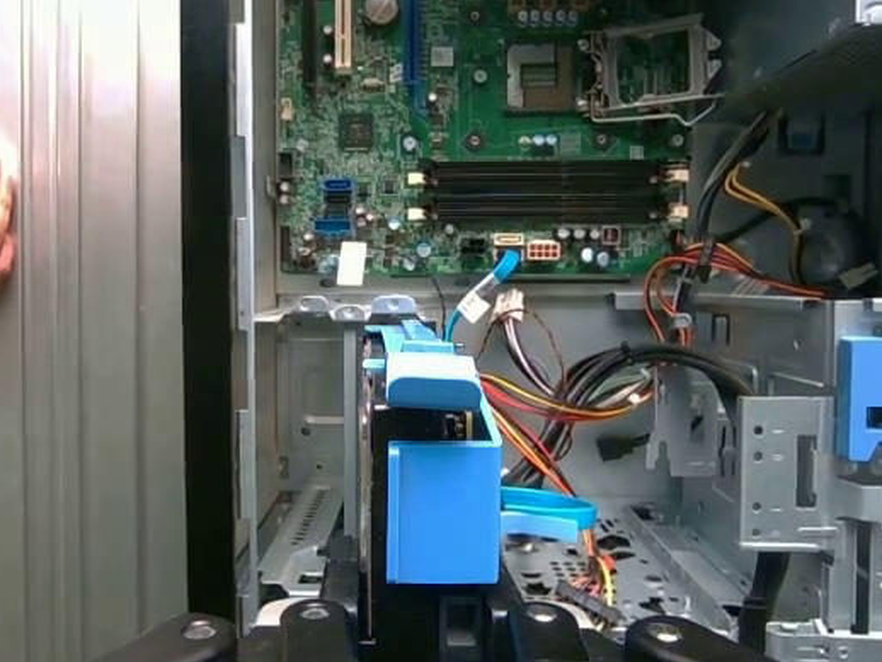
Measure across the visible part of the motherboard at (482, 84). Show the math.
Real size ≈ 24.9 cm
Endpoints: (280, 84), (707, 84)
Apparent size = 707 - 280 = 427 px
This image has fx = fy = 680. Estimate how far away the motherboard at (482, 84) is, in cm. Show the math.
Depth = focal length · real size / apparent size = 680 · 24.9 / 427 = 39.7 cm
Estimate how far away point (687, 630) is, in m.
0.10
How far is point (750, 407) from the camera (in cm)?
26.0
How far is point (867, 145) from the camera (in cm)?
39.7
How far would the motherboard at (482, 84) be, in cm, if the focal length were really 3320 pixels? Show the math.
Depth = focal length · real size / apparent size = 3320 · 24.9 / 427 = 193.6 cm
